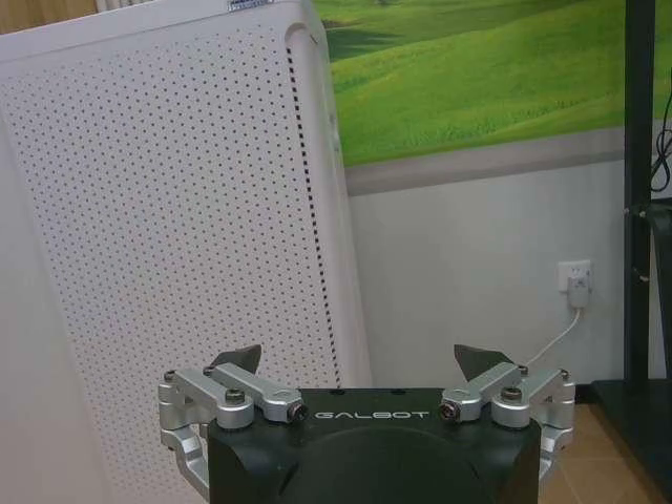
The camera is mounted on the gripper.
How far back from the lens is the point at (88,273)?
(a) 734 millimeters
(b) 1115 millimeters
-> (a) 734 millimeters
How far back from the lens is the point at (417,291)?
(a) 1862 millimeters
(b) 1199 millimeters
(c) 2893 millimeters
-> (b) 1199 millimeters
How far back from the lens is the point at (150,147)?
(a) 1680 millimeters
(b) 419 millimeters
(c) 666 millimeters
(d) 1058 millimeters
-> (c) 666 millimeters
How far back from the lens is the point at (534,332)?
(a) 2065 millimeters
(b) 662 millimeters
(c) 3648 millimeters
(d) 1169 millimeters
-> (d) 1169 millimeters
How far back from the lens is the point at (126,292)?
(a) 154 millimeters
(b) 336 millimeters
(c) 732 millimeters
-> (c) 732 millimeters
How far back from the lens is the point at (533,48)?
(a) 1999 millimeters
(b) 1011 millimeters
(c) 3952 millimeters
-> (b) 1011 millimeters
